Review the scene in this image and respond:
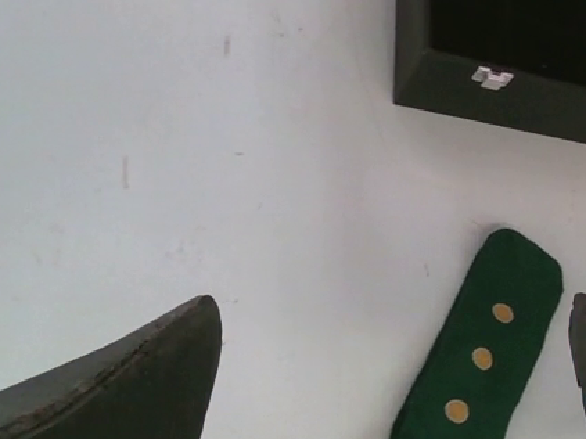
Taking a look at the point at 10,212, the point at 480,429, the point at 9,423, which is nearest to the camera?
the point at 9,423

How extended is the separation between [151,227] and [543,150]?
353mm

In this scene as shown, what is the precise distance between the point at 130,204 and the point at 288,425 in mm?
193

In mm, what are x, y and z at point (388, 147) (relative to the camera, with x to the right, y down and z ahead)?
(83, -62, 507)

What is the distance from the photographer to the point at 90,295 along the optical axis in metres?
0.426

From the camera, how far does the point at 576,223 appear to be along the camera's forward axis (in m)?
0.512

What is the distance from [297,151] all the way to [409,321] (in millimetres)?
164

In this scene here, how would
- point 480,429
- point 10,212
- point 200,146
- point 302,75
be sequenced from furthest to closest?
point 302,75 → point 200,146 → point 10,212 → point 480,429

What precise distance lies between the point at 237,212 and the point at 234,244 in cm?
2.6

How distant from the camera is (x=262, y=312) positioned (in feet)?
1.439

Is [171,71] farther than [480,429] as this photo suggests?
Yes

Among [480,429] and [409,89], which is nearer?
[480,429]

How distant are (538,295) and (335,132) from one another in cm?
21.8

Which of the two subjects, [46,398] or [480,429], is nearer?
[46,398]

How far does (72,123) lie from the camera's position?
1.539 feet

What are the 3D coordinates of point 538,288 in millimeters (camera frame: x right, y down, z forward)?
(204, 58, 470)

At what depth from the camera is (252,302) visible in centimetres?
44.1

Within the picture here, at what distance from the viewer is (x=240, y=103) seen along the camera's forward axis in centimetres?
49.8

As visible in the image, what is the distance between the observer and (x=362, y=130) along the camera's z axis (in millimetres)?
509

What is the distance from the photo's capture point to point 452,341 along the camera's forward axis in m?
0.439

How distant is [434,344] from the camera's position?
44.6 centimetres

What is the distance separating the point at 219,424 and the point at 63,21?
0.328 m

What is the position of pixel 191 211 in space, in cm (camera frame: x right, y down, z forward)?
(-7.2, -0.6, 45.9)
